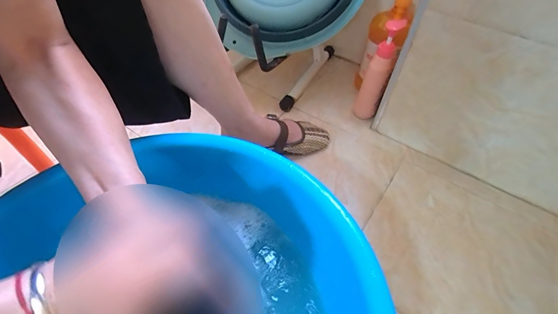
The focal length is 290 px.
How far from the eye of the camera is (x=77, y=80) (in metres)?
0.280

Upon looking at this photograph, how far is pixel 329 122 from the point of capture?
73.0 centimetres

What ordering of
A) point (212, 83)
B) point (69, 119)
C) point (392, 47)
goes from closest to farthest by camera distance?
point (69, 119) < point (212, 83) < point (392, 47)

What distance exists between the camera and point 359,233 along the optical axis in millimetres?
348

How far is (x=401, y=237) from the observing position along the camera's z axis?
536 millimetres

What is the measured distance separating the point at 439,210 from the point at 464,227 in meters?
0.050

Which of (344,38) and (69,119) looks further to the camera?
(344,38)

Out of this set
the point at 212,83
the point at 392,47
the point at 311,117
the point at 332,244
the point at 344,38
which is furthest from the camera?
the point at 344,38

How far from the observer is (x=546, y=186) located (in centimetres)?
55.6

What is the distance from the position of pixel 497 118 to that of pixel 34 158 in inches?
32.85

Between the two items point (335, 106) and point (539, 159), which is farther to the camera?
point (335, 106)

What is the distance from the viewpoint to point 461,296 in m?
0.461

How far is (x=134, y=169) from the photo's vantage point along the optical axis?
297mm

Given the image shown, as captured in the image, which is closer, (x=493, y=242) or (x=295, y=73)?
(x=493, y=242)

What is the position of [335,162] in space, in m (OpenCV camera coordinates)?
(0.125, 0.012, 0.651)

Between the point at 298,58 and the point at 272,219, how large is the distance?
56.9cm

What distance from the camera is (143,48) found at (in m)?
0.360

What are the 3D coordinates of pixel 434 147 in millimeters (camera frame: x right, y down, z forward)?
(334, -21, 627)

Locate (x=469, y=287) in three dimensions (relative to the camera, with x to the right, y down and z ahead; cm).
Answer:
(30.8, 21.1, 47.2)

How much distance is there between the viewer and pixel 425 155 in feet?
2.142

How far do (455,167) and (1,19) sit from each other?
2.394ft

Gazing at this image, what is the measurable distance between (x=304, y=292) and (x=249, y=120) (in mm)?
307

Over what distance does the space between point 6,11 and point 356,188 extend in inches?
22.04
